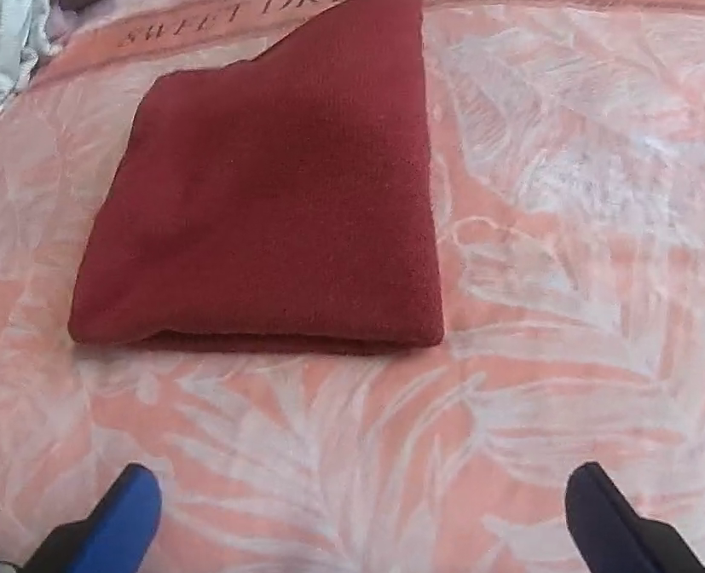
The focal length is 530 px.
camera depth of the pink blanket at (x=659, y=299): 26.1 cm
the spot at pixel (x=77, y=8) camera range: 72.9 cm
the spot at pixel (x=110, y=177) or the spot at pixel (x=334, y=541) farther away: the spot at pixel (x=110, y=177)
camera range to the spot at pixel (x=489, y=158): 33.8 cm
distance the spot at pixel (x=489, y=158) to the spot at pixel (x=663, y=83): 17.7 cm
